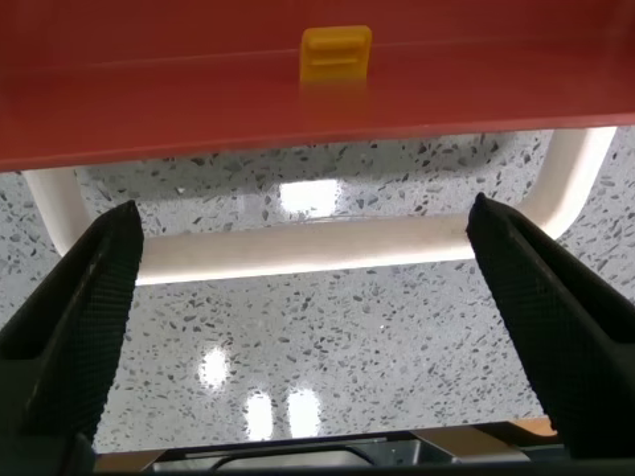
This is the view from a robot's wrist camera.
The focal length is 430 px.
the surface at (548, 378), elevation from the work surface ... 8.5 cm
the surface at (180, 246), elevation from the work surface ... 2.2 cm
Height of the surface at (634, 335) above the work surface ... 8.9 cm
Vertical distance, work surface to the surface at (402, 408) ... 0.0 cm
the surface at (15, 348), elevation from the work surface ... 8.3 cm
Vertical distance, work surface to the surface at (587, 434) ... 9.7 cm
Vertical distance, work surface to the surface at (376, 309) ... 0.0 cm
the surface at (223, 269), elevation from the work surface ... 2.8 cm
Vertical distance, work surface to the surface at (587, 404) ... 9.5 cm
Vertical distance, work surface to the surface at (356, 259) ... 3.0 cm
